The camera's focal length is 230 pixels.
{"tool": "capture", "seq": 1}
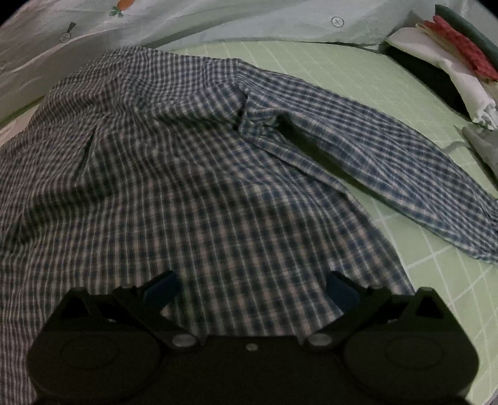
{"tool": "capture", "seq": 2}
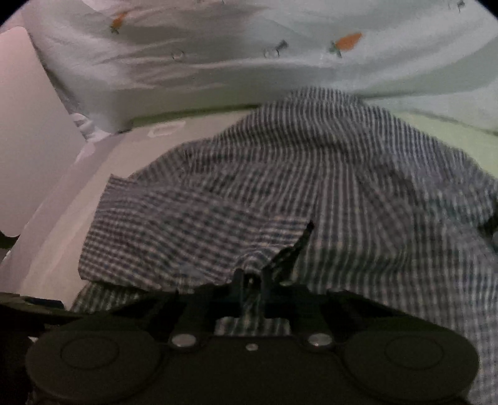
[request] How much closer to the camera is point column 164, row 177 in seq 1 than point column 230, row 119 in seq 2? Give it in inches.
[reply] 10.3
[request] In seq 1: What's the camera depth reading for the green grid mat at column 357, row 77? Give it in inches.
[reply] 12.9
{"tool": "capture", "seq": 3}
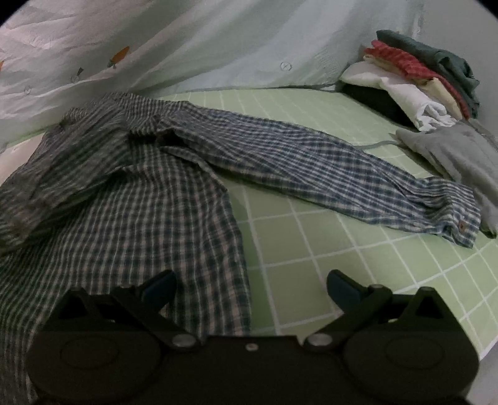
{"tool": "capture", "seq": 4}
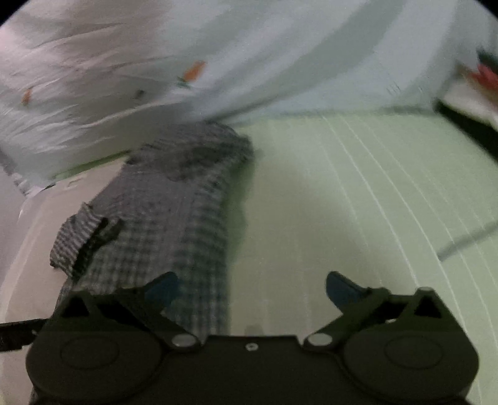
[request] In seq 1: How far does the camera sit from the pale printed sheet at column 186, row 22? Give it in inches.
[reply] 12.7
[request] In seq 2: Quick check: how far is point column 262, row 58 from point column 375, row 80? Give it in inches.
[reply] 8.6
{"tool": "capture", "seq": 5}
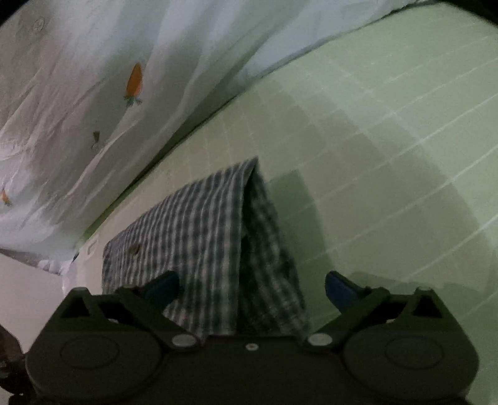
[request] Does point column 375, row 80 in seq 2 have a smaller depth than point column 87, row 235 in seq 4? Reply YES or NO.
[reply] NO.
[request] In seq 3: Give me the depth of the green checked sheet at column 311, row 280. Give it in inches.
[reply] 5.9
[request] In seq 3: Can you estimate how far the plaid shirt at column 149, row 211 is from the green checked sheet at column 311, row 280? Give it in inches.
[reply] 5.9
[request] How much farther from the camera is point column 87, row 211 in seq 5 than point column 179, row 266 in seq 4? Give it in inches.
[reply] 11.0
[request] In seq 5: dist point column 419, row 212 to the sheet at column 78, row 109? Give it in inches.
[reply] 19.8
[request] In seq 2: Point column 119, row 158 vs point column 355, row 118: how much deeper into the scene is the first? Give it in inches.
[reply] 4.8
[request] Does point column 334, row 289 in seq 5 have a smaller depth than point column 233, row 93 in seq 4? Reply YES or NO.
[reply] YES.
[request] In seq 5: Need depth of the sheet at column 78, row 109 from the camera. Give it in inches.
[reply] 11.7
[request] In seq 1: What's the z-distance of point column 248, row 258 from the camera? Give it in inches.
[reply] 6.1
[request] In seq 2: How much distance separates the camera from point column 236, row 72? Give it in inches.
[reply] 15.4
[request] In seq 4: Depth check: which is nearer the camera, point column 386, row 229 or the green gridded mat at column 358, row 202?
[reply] point column 386, row 229
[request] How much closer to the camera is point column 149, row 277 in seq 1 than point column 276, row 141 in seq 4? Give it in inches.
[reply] 10.6
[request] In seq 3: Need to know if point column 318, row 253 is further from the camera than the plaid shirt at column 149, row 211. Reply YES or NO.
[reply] NO.
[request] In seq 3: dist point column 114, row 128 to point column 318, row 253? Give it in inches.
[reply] 11.8
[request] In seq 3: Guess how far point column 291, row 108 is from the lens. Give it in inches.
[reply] 17.3
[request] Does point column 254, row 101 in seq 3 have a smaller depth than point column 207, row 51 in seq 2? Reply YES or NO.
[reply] NO.
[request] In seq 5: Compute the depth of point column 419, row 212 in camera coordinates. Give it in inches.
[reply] 5.4
